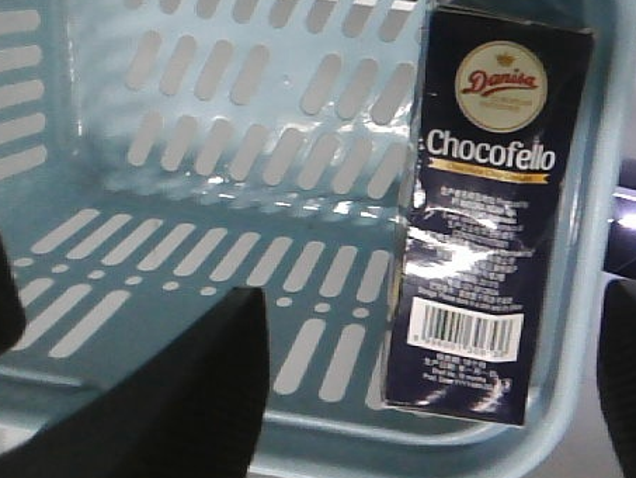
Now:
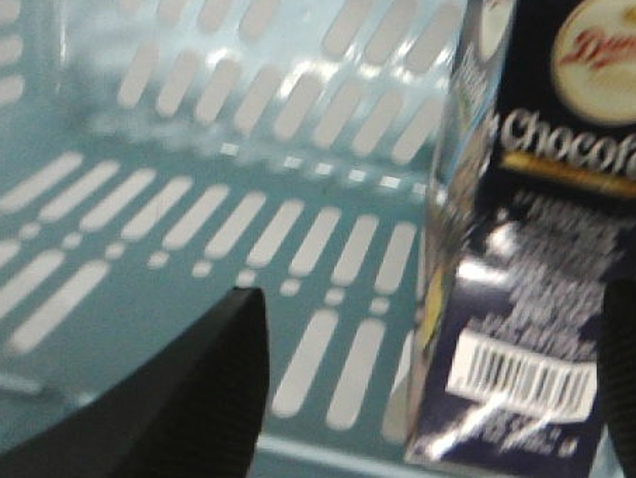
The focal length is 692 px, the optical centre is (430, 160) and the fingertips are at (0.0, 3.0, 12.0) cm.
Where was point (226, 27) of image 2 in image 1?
[219, 95]
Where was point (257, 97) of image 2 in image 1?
[248, 152]
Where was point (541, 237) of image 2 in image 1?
[462, 219]
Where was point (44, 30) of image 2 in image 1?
[63, 106]
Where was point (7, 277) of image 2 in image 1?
[45, 304]
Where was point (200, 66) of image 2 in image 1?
[197, 129]
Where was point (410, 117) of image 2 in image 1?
[379, 161]
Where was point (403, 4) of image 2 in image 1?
[366, 68]
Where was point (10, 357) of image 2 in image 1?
[53, 362]
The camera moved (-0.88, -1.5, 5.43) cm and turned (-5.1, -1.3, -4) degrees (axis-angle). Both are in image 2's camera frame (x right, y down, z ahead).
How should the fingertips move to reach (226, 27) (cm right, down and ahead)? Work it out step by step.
In image 1: (219, 95)
Lens distortion: small
Corrected for the turn = (219, 95) rotated by (5.1, 1.3, 4) degrees = (241, 19)
Disparity in x = 241 − 226 = 15 px
Pixels from centre = 241 − 430 = -189 px
Depth = (focal length × move right − pixels from centre × move ahead) / disparity = (692 × (-0.88) − (-189) × 5.43) / 15 = (-608.96 − (-1026.27)) / 15 = 417.31 / 15 = 27.8 cm
Right of the camera = (x − centre x) × depth / focal length = (226 − 430) × 27.8 / 692 = -8.2 cm
Down from the camera = (y − centre y) × depth / focal length = (27 − 160) × 27.8 / 692 = -5.3 cm
From the fingertips = (right, down, depth) − fingertips = (-8.2, -5.3, 27.8) − (0.0, 3.0, 12.0) = (-8.2, -8.3, 15.8) cm
Would closing now pinch that exact spot? no
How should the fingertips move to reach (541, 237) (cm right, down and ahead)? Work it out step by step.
In image 1: (462, 219)
Lens distortion: small
Corrected for the turn = (462, 219) rotated by (5.1, 1.3, 4) degrees = (476, 160)
Disparity in y = 160 − 237 = -77 px
Pixels from centre = 160 − 160 = 0 px
Depth = (focal length × move down − pixels from centre × move ahead) / disparity = (692 × (-1.5) − 0 × 5.43) / (-77) = (-1038 − 0) / (-77) = -1038 / (-77) = 13.5 cm
Right of the camera = (x − centre x) × depth / focal length = (541 − 430) × 13.5 / 692 = 2.2 cm
Down from the camera = (y − centre y) × depth / focal length = (237 − 160) × 13.5 / 692 = 1.5 cm
From the fingertips = (right, down, depth) − fingertips = (2.2, 1.5, 13.5) − (0.0, 3.0, 12.0) = (2.2, -1.5, 1.5) cm
Would closing now pinch that exact spot? no
